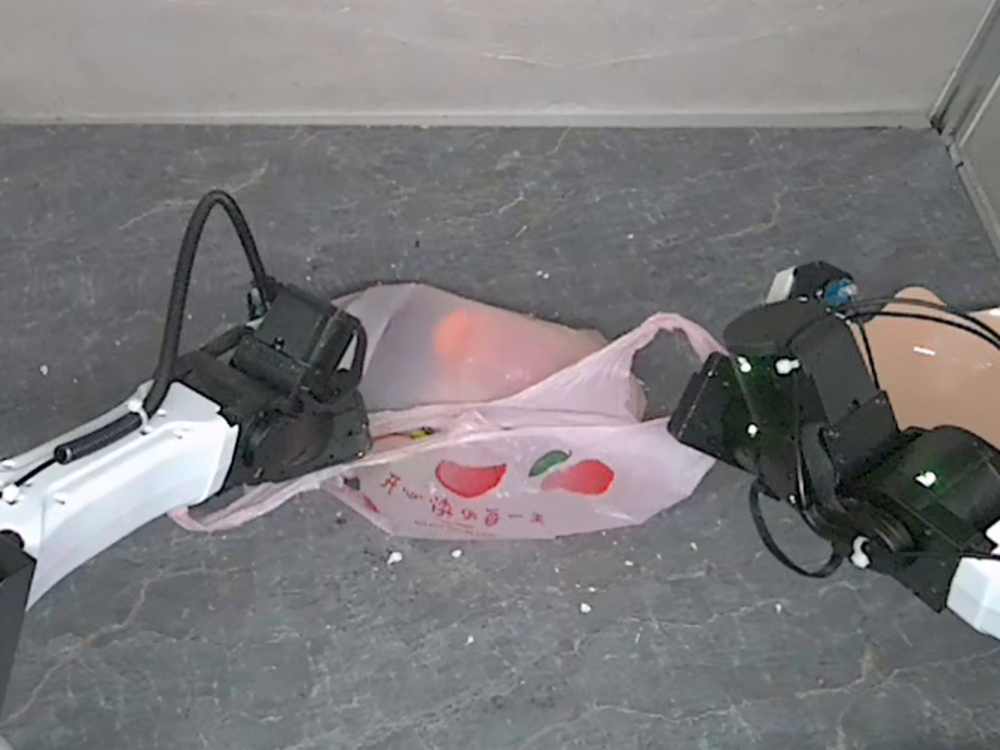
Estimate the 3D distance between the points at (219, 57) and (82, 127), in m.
0.183
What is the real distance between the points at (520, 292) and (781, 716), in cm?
43.7
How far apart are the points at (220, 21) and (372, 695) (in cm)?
69.1
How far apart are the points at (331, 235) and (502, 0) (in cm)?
30.7
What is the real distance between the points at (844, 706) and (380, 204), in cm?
62.5
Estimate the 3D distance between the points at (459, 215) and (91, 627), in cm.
53.6
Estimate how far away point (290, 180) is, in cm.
118.7
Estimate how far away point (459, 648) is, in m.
0.862
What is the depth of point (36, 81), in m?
1.221
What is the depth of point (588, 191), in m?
1.171
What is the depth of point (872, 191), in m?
1.180
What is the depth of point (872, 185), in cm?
118.8
